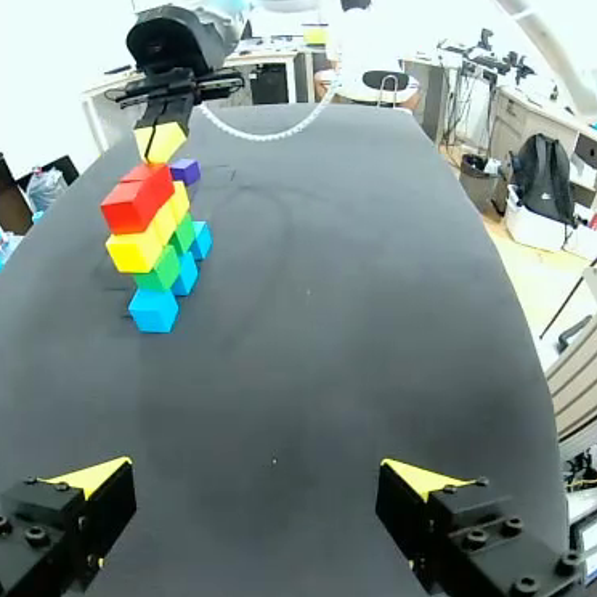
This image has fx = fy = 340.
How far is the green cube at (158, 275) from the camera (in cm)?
29.5
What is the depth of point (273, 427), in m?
0.232
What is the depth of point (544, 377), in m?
0.218
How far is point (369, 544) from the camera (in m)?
0.176
